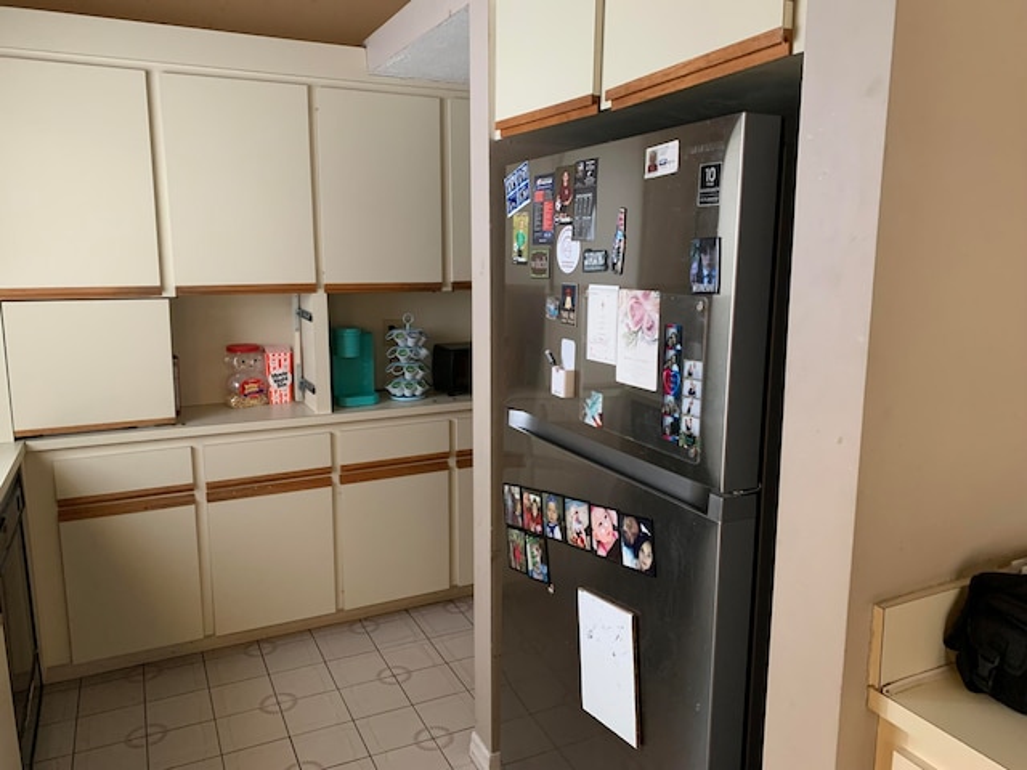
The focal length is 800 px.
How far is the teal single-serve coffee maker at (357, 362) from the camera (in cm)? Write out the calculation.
Endpoints: (350, 327), (355, 407)
True size ≈ 31.9 cm
Apparent size = √((355 - 350)² + (407 - 327)²) = 80 px
Distance from the camera = focal length · true size / apparent size = 800 · 31.9 / 80 = 319.0 cm
